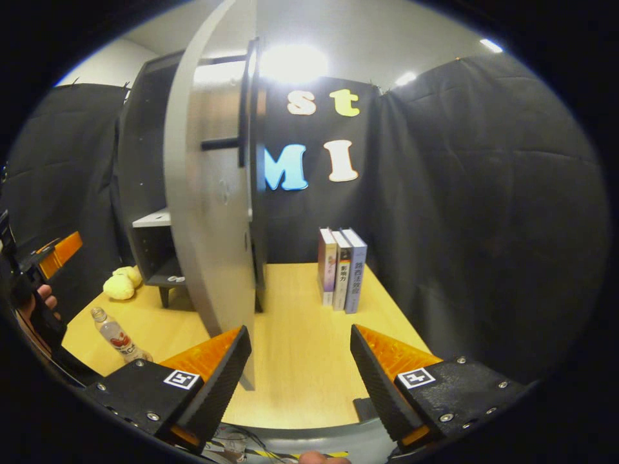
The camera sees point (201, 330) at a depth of 17.8in.
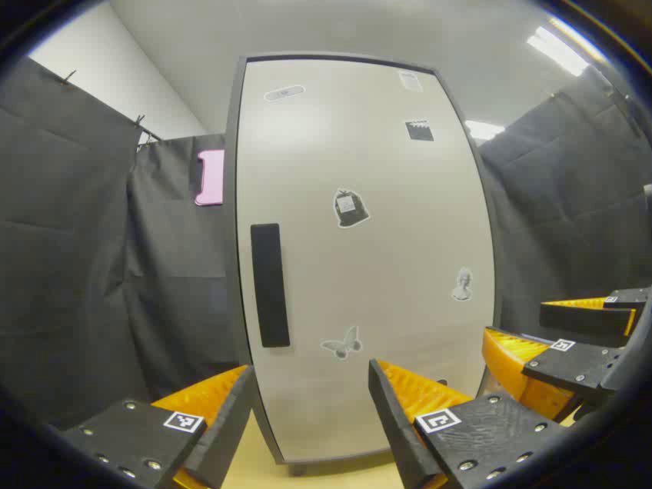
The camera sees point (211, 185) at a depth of 39.8in.
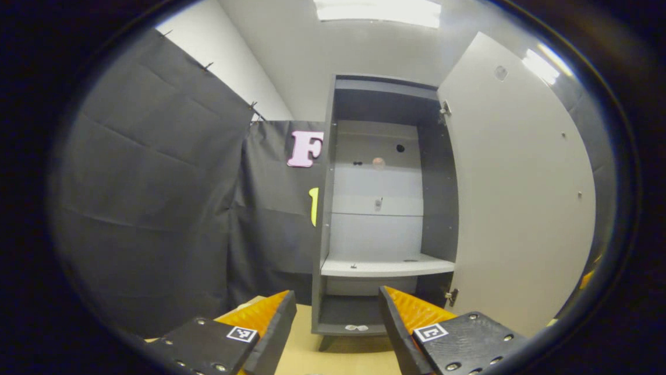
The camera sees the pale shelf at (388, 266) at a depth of 16.4in.
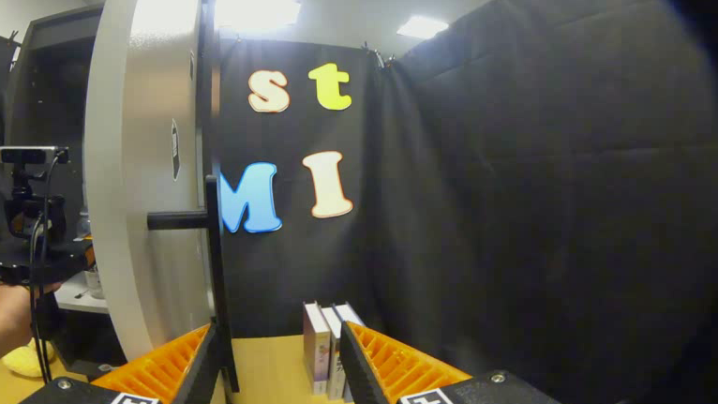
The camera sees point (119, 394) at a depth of 1.9in.
